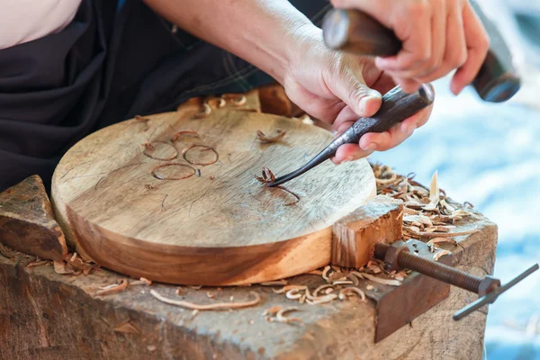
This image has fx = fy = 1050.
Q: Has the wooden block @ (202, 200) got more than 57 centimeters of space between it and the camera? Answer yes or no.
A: yes
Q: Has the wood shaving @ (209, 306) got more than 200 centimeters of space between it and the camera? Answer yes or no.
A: no
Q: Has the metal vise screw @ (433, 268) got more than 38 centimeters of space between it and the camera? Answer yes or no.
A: yes
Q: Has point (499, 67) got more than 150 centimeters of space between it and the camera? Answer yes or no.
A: no
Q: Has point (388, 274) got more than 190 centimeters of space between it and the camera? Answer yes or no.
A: no
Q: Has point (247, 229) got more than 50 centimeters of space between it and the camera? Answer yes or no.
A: yes
